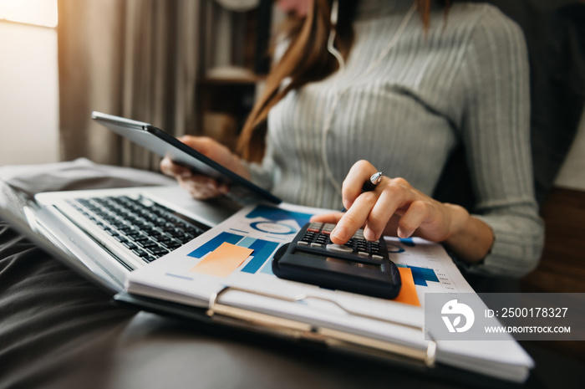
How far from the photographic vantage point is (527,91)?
1.76 ft

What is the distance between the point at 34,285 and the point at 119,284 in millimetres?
123

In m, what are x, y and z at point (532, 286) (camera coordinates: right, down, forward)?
(0.44, 0.17, 0.59)

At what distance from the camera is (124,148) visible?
1.30m

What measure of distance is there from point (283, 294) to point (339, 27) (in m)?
0.72

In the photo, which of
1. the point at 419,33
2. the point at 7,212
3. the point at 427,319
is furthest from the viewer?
the point at 419,33

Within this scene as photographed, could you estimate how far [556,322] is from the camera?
1.30 feet

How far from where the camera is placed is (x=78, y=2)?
1095mm

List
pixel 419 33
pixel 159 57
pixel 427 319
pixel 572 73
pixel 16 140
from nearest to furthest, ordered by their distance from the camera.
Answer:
pixel 427 319 < pixel 572 73 < pixel 419 33 < pixel 16 140 < pixel 159 57

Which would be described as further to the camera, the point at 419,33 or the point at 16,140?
the point at 16,140

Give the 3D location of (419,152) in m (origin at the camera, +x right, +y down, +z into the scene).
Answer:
(0.23, -0.08, 0.58)

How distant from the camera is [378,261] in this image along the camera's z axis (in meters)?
0.28

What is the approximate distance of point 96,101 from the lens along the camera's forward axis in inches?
47.2

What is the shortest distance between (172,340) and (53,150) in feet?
3.46

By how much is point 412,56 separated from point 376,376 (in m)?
0.60

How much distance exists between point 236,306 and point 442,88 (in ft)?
1.76

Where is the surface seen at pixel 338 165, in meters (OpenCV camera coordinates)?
(0.09, -0.06, 0.62)

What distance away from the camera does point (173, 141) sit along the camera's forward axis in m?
0.33

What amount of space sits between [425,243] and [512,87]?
0.34m

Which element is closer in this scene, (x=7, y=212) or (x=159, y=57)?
(x=7, y=212)

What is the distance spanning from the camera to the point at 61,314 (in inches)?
10.8

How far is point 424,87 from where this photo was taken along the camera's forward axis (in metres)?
0.58

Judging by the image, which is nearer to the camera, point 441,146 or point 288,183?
point 441,146
